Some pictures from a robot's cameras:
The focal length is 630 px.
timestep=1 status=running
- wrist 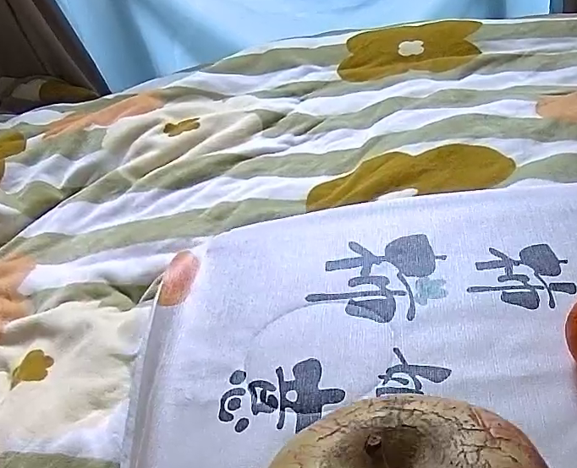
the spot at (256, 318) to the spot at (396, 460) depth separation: 7.6 inches
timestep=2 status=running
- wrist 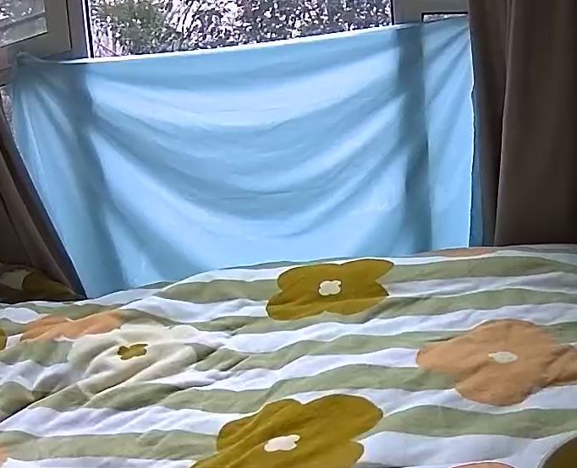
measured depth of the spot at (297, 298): 54.9 inches
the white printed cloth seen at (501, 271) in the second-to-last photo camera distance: 11.9 inches
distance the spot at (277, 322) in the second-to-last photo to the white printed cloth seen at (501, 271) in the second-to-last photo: 4.5 inches
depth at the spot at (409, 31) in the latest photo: 65.9 inches
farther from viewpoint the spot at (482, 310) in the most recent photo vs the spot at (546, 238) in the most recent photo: the spot at (546, 238) in the most recent photo
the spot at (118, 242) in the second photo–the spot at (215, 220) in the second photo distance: 12.0 inches
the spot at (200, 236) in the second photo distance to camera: 72.3 inches
